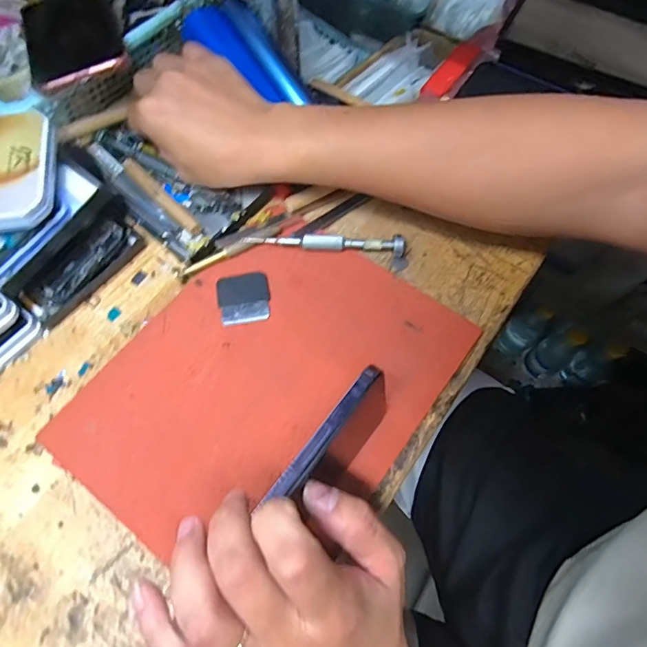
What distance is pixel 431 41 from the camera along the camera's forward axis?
0.611 m

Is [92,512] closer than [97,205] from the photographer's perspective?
Yes

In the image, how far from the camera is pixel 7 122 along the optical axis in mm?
339

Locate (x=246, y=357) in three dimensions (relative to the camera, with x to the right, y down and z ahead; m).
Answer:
(-0.056, 0.025, 0.345)

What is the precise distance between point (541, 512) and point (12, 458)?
438 mm

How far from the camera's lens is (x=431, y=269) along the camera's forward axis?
383mm

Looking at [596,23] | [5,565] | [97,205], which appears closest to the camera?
[5,565]

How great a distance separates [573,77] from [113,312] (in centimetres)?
47.0

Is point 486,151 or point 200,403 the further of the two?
point 200,403

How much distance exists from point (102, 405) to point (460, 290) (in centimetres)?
27.8

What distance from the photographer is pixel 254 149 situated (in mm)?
337

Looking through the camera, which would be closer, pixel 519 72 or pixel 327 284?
pixel 327 284

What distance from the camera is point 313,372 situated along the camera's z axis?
34.1 centimetres

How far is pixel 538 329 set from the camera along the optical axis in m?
0.849

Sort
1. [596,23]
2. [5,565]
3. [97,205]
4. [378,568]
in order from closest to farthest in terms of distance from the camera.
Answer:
[378,568] → [5,565] → [97,205] → [596,23]

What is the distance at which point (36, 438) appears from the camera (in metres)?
0.323

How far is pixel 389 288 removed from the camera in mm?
369

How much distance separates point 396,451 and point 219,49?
0.344 metres

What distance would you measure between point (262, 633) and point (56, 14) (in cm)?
60.4

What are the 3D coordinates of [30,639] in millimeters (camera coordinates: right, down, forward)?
(-169, 182, 273)

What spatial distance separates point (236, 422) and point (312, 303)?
0.345ft

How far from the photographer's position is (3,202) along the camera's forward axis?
1.044 ft

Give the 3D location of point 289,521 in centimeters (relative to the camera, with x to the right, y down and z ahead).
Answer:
(-1.4, 8.3, 19.9)
